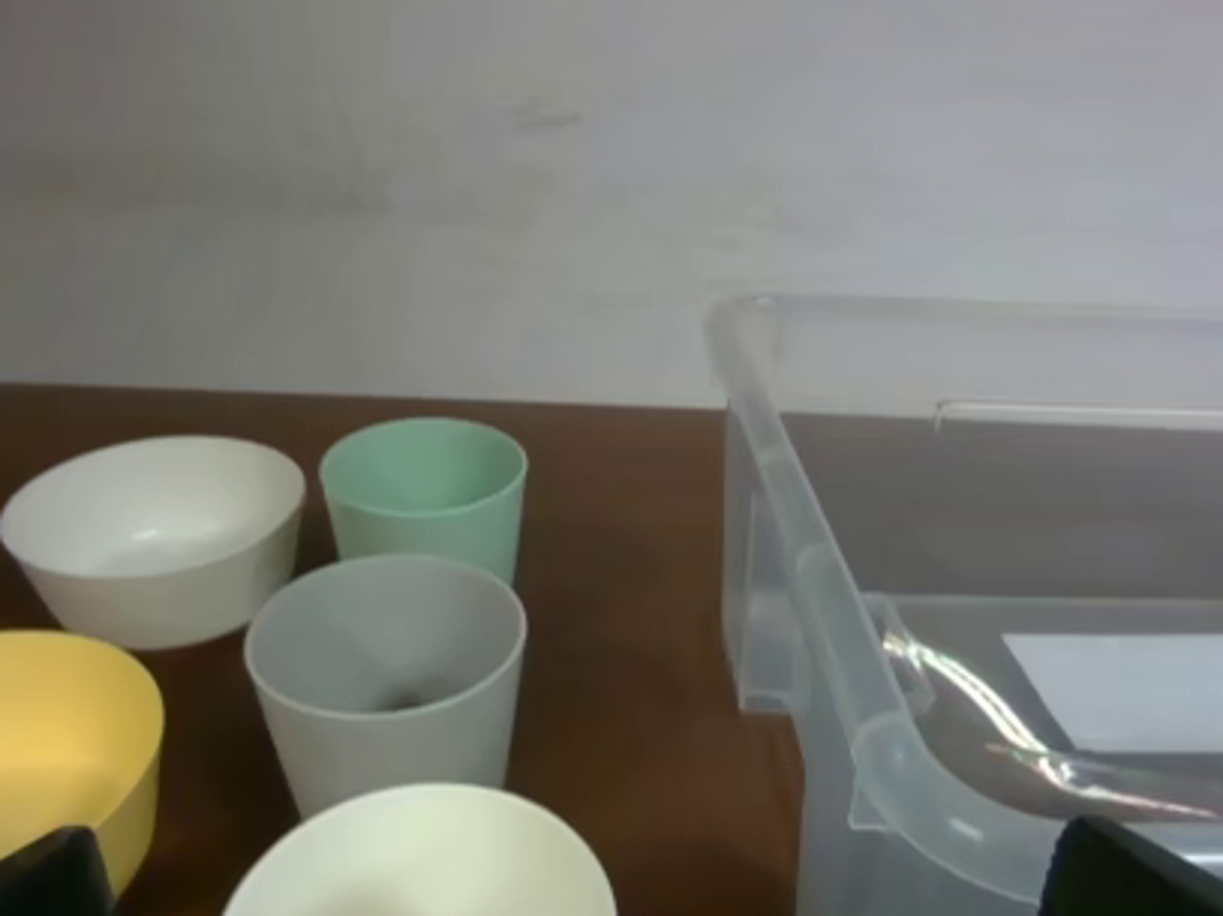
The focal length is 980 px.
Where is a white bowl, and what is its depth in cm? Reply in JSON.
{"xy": [151, 527], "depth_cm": 45.1}
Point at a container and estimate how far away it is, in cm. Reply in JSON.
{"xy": [1140, 545], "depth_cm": 42.6}
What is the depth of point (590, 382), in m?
0.63
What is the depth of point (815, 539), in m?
0.21
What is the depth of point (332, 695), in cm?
30.3
